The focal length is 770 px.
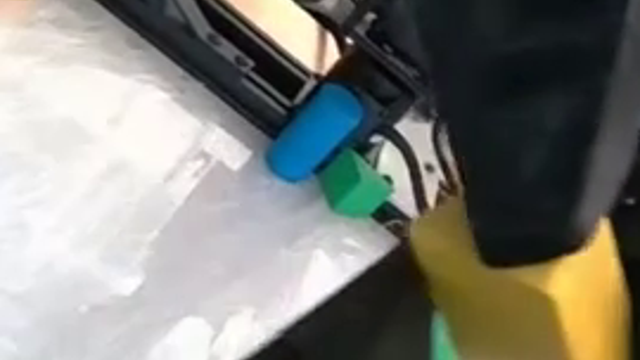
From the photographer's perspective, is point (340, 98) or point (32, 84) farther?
point (340, 98)

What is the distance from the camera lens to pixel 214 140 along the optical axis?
18.38 inches

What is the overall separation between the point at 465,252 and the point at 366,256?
0.404 metres

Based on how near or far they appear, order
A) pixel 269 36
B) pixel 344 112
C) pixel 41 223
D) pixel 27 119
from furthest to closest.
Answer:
pixel 269 36
pixel 344 112
pixel 27 119
pixel 41 223

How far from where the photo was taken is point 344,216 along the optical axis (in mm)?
500

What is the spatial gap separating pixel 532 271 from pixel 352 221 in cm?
42.0

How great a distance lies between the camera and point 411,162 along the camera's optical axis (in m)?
0.524

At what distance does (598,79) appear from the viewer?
0.302 feet

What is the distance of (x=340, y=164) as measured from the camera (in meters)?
0.493

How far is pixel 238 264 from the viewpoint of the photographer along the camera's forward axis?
0.413 m

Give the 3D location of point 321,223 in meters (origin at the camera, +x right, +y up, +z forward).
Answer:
(0.003, -0.026, 0.479)

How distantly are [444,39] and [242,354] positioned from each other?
286mm

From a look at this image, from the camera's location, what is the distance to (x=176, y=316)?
0.367m

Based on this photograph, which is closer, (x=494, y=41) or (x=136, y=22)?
(x=494, y=41)

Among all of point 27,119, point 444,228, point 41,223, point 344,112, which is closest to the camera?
point 444,228

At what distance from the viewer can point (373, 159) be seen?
1.654ft

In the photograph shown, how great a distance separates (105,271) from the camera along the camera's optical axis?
0.359 meters

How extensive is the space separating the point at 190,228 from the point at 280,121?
0.116m

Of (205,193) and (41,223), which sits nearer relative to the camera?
(41,223)

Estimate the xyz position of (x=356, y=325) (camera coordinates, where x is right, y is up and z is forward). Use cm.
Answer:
(0.4, -1.4, 7.8)

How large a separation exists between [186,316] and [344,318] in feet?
0.984

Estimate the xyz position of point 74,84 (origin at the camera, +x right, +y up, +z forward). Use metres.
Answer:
(-0.122, 0.050, 0.426)
